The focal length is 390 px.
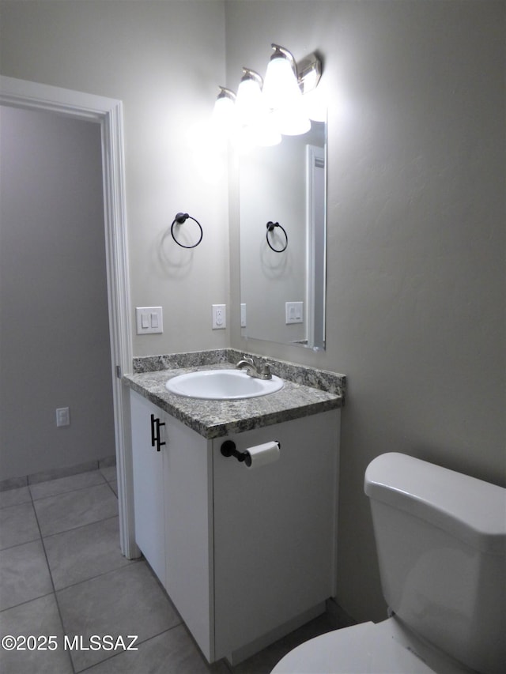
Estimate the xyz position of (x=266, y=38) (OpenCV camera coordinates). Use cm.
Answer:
(6, -121, 158)

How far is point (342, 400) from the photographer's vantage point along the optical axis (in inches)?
52.4

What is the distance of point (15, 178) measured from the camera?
2.26 metres

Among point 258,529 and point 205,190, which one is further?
point 205,190

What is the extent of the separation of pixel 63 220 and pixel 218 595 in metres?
2.23

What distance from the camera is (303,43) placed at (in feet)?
4.59

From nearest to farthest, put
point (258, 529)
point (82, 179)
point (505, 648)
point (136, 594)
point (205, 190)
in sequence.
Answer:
1. point (505, 648)
2. point (258, 529)
3. point (136, 594)
4. point (205, 190)
5. point (82, 179)

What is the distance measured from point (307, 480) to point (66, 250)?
2.04 metres

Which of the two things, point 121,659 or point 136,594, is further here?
point 136,594

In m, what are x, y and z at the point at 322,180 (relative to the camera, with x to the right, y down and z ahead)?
(0.25, -0.55, 1.38)

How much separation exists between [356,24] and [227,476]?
142cm

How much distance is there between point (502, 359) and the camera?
91 cm

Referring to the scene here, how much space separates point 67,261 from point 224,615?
6.98 ft

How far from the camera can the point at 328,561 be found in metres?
1.40

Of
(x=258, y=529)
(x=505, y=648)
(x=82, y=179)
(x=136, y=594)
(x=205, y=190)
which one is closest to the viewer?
(x=505, y=648)

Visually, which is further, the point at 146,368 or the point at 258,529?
the point at 146,368

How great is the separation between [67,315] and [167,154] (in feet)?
4.24

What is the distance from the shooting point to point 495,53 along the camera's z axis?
0.88 meters

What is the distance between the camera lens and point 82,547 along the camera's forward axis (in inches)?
72.9

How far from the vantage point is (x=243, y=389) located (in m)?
1.62

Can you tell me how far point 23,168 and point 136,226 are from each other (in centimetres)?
116

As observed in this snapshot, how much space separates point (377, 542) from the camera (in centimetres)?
98

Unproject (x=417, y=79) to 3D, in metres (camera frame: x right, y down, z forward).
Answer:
(0.44, -0.69, 1.04)
